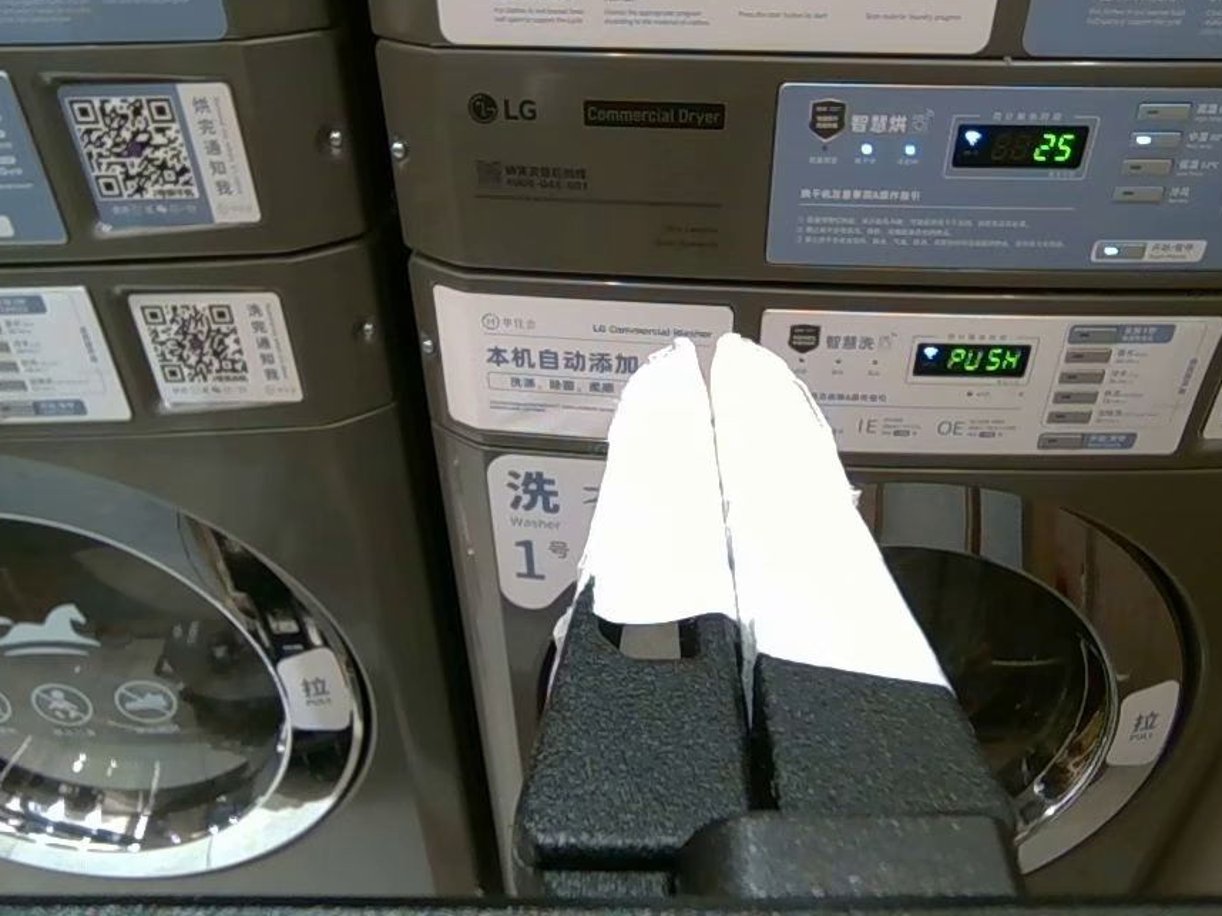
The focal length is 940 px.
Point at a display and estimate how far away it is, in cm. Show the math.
Pixel: (990, 144)
Edges: (956, 145), (1084, 147)
Size in pixels = √((1084 - 956)² + (147 - 145)²) = 128 px
True size ≈ 6.9 cm
Distance from the camera = focal length · true size / size in pixels = 940 · 6.9 / 128 = 50.7 cm
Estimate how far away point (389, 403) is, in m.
0.693
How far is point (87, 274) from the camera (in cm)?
59.2
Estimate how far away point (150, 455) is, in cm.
67.6
